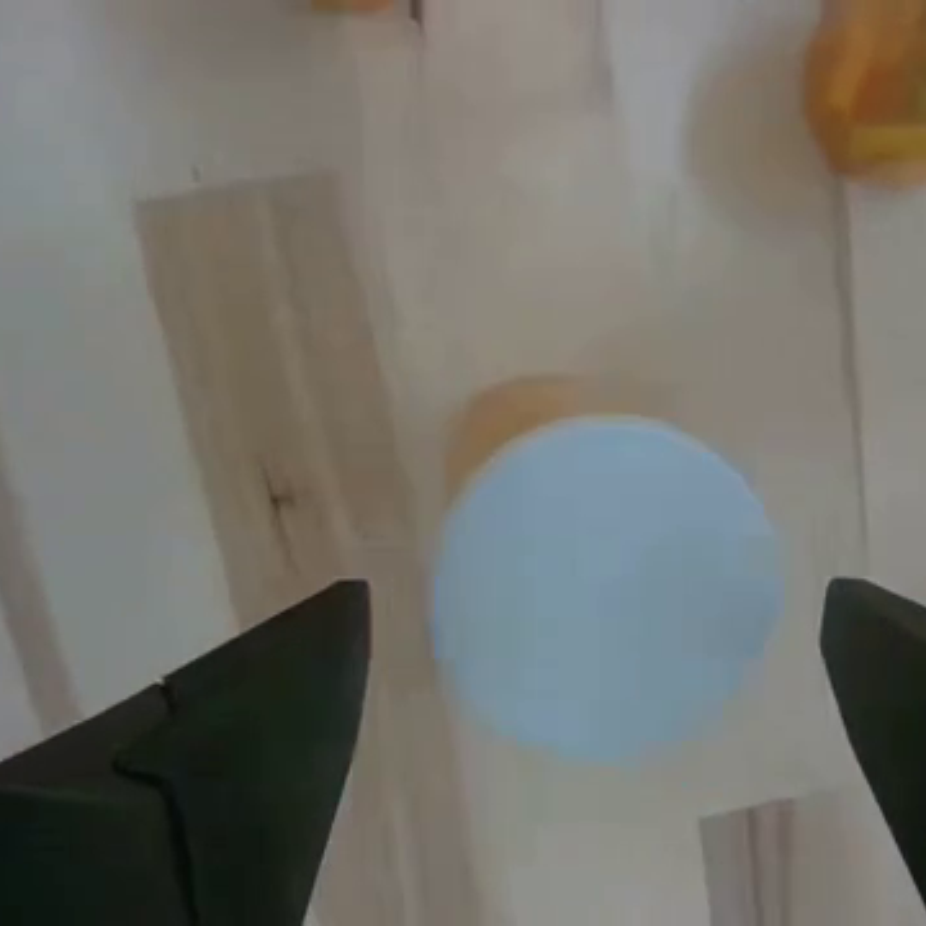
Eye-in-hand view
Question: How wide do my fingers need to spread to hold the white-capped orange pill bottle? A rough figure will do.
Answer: about 4 cm

